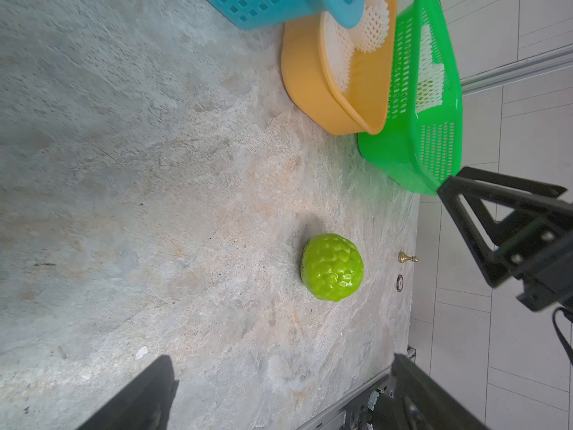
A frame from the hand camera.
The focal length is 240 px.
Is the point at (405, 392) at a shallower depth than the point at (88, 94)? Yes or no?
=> yes
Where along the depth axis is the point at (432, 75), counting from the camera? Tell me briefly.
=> In this image, the depth of the point at (432, 75) is roughly 40.4 centimeters.
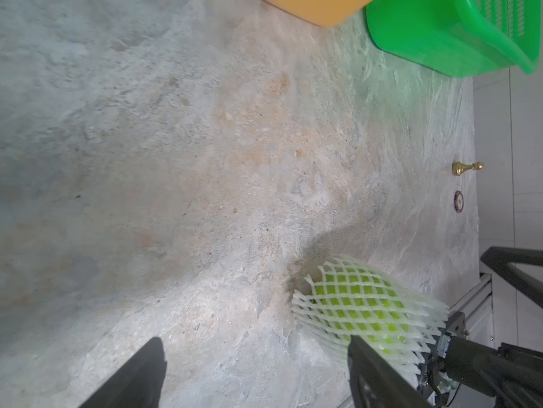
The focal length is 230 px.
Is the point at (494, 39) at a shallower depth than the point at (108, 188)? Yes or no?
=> no
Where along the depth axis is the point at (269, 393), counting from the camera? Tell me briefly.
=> In this image, the depth of the point at (269, 393) is roughly 18.8 centimeters.
